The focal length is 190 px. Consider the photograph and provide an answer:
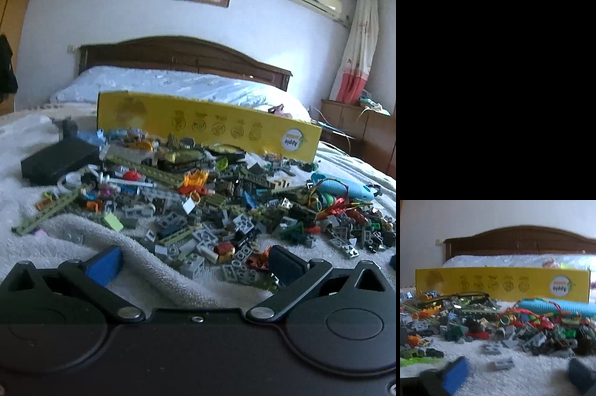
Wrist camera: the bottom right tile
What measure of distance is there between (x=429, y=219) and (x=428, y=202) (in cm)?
29.2

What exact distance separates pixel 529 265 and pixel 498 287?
4.203ft

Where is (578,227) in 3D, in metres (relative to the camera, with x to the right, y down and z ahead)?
(0.944, -0.864, 2.092)

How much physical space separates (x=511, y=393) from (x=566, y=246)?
2250mm

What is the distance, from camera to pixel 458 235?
96.96 inches

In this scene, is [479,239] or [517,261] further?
[479,239]

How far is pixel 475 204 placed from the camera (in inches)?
92.93

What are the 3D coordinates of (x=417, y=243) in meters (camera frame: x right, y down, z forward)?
(-1.188, -0.805, 2.628)

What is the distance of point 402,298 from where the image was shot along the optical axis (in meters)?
0.436

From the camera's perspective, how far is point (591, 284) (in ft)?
4.114

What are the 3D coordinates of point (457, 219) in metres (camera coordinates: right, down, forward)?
(-0.558, -1.055, 2.441)

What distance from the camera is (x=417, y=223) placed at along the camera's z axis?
2.595 m

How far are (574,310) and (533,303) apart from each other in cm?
6.2

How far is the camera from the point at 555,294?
49.2 cm

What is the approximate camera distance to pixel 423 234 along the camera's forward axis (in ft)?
8.493

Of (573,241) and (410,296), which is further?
(573,241)

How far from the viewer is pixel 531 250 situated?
2.227 m

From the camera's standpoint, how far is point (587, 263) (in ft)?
4.736

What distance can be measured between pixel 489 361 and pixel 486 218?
2440mm

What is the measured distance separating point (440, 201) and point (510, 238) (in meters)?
1.200

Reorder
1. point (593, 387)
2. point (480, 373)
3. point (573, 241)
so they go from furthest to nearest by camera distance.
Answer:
point (573, 241) → point (480, 373) → point (593, 387)

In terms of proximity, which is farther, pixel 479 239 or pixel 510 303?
pixel 479 239

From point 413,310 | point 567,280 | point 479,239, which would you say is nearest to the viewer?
point 413,310
